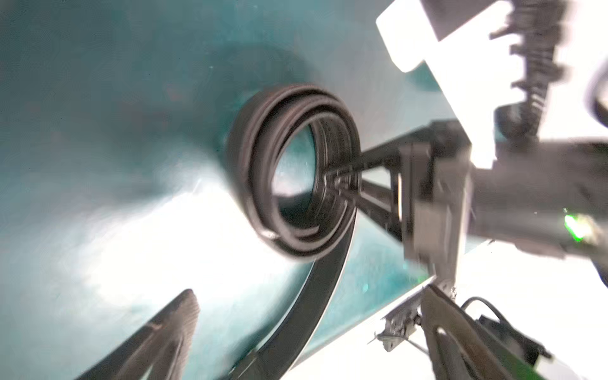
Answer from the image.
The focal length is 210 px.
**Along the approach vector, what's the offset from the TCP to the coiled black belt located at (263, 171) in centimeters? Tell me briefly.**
About 5.1 centimeters, forward only.

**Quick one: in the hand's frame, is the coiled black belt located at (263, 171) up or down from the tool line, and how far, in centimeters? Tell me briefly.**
It's 3.9 centimeters up.

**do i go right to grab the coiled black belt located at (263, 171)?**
No.

